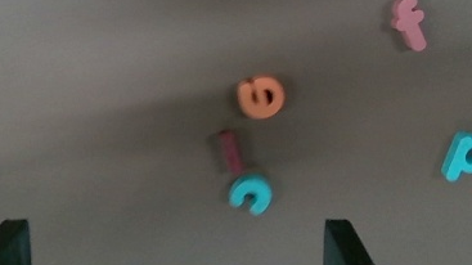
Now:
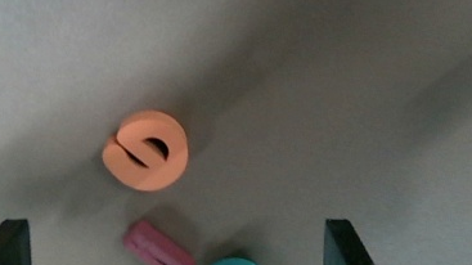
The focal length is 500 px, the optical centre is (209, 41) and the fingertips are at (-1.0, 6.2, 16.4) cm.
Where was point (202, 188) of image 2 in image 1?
[270, 129]
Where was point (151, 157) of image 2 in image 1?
[262, 99]
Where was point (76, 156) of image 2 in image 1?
[220, 84]
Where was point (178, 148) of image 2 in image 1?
[276, 103]
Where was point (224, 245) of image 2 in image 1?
[260, 166]
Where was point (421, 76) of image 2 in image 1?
[402, 130]
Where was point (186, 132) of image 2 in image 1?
[284, 98]
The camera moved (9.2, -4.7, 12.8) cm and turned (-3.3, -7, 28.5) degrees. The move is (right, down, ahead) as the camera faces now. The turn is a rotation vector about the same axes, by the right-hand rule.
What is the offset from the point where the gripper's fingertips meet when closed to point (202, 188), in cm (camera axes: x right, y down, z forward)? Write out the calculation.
Same point in image 1: (270, 129)
Lens distortion: small
Without the rotation = (270, 129) rotated by (3.3, 7, -28.5) degrees = (359, 47)
Parallax in x = 359 - 202 = 157 px
Pixels from centre = 359 - 209 = 150 px
Depth = (focal length · move right - pixels from centre · move ahead) / parallax = (500 · 9.2 - 150 · 12.8) / 157 = (4600 - 1920) / 157 = 2680 / 157 = 17.1 cm
Right of the camera = (x - centre x) · depth / focal length = (202 - 209) · 17.1 / 500 = -0.2 cm
Down from the camera = (y - centre y) · depth / focal length = (188 - 41) · 17.1 / 500 = 5.0 cm
Offset = (right, down, depth) - fingertips = (-0.2, 5.0, 17.1) - (-1.0, 6.2, 16.4) = (0.8, -1.2, 0.7) cm
Would closing now pinch that exact spot? maybe
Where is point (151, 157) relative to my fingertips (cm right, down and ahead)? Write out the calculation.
Same point in image 1: (262, 99)
Lens distortion: small
Without the rotation = (262, 99) rotated by (3.3, 7, -28.5) degrees = (337, 24)
Parallax in x = 337 - 151 = 186 px
Pixels from centre = 337 - 209 = 128 px
Depth = (focal length · move right - pixels from centre · move ahead) / parallax = (500 · 9.2 - 128 · 12.8) / 186 = (4600 - 1638.4) / 186 = 2961.6 / 186 = 15.9 cm
Right of the camera = (x - centre x) · depth / focal length = (151 - 209) · 15.9 / 500 = -1.8 cm
Down from the camera = (y - centre y) · depth / focal length = (157 - 41) · 15.9 / 500 = 3.7 cm
Offset = (right, down, depth) - fingertips = (-1.8, 3.7, 15.9) - (-1.0, 6.2, 16.4) = (-0.8, -2.5, -0.5) cm
Would closing now pinch that exact spot? no
